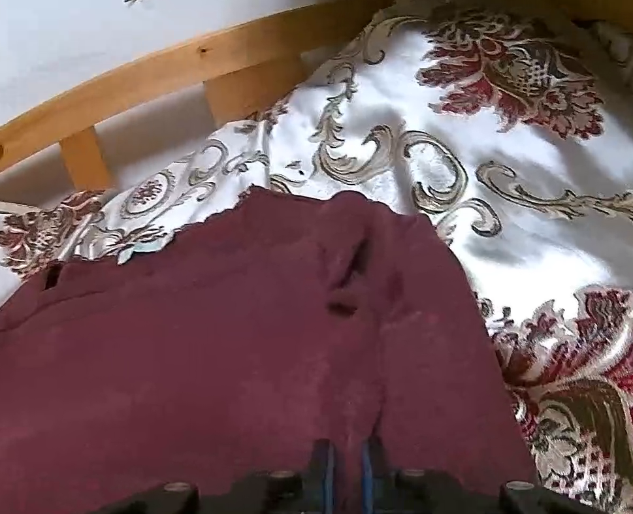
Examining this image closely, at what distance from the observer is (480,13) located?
0.382m

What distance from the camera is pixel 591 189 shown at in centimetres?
26.4

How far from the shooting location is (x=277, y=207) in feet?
1.116

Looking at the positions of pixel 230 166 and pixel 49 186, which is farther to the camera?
pixel 49 186

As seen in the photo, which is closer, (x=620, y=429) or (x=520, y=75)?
(x=620, y=429)

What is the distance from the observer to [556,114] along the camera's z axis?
0.311 m

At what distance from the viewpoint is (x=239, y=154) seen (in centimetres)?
47.9

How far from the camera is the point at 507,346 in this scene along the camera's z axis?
194mm

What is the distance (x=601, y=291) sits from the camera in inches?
7.09

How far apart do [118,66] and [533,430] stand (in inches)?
24.30

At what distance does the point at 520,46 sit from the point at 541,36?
2.5 centimetres

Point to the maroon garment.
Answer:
[185, 368]

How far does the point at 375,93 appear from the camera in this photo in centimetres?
39.1

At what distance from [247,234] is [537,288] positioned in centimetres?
19.6

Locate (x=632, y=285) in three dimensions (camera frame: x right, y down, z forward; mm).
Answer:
(132, 7, 172)

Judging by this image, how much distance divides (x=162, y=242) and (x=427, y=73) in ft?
0.797

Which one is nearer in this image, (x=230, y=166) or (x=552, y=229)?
(x=552, y=229)

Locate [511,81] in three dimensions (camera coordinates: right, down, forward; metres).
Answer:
(0.146, -0.141, 0.338)
